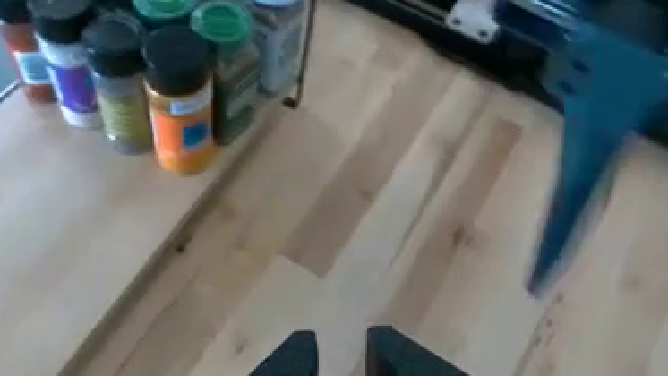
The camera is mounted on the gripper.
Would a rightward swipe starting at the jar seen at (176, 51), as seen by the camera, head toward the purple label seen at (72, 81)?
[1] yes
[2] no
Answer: [2] no
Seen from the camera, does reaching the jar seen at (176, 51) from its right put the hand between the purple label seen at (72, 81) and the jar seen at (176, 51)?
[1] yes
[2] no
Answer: [2] no
